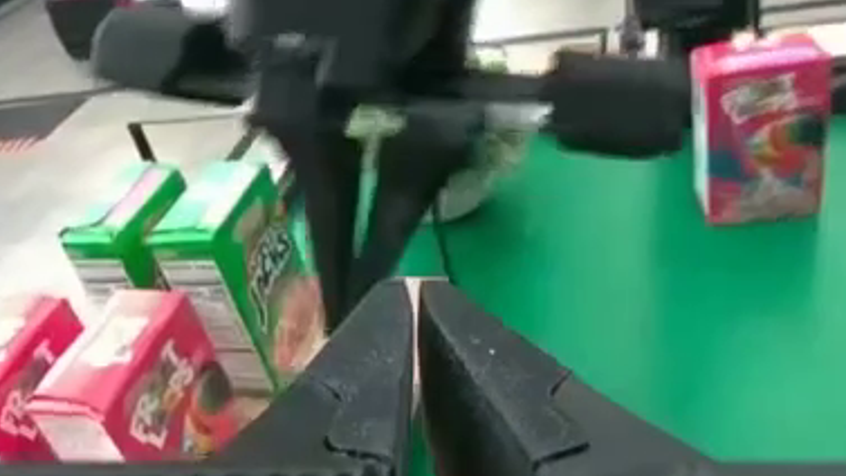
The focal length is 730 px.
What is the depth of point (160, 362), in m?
0.313
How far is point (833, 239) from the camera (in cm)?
47.4
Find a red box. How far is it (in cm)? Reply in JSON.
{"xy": [129, 403], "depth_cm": 29.1}
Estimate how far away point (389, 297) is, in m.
0.098
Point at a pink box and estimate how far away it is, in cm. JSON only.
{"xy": [757, 77], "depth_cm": 45.0}
